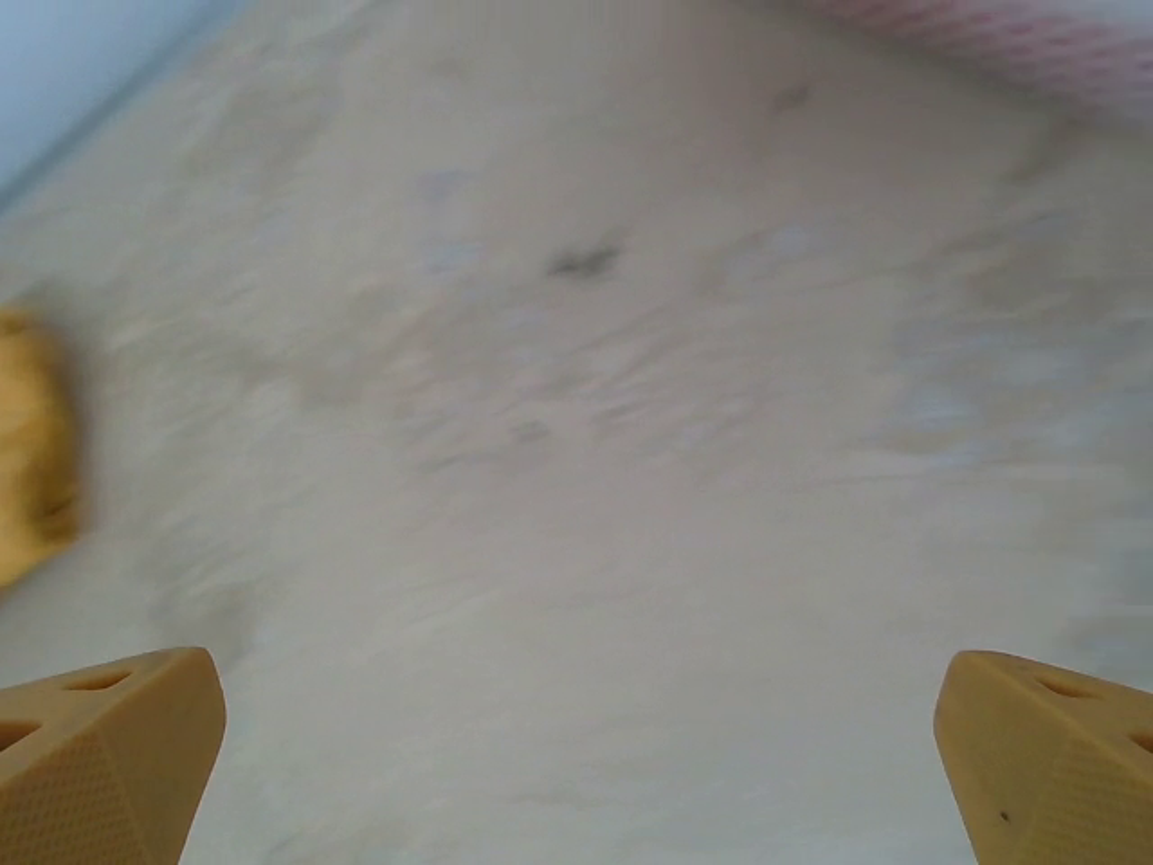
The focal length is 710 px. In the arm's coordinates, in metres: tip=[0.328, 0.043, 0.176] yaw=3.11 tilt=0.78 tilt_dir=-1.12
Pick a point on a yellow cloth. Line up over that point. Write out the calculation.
Yellow cloth: at (38, 422)
Where the gripper would land: (784, 620)
Gap right in the picture ≈ -0.410 m
Gap up in the picture ≈ 0.099 m
Picture right, in the arm's axes = (cos(yaw), sin(yaw)) = (cos(3.11), sin(3.11)) = (-1.000, 0.032)
Picture up, in the arm's axes = (-sin(yaw), cos(yaw)) = (-0.032, -1.000)
Move = gap right × picture right + gap up × picture up = -0.410 × (-1.000, 0.032) + 0.099 × (-0.032, -1.000) = (0.407, -0.112) m
New position = tip + move = (0.328, 0.043) + (0.407, -0.112) = (0.735, -0.069) m
Length of the move = √(0.407² + (-0.112)²) = 0.422 m
Lined up already (within 0.02 m)? 0.422 ≥ 0.02, so no
